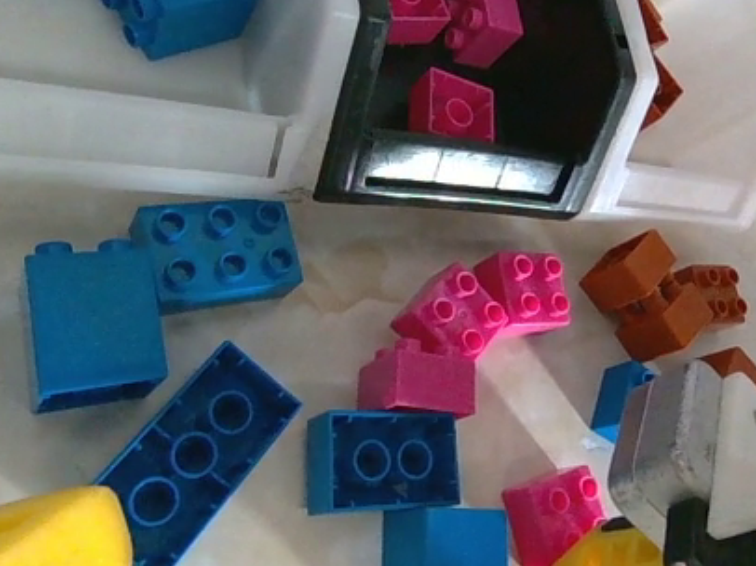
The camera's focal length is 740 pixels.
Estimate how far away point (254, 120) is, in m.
0.230
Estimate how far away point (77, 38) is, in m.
0.251
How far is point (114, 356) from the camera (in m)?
0.198
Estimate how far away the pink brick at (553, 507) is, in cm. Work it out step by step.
Actual size ≈ 2.8 cm
Opposite edges: (546, 475), (563, 551)
Size in pixels = √((563 − 546)² + (551 − 475)²) = 78 px
Distance from the camera = focal length × actual size ÷ size in pixels = 740 × 2.8 ÷ 78 = 26.6 cm
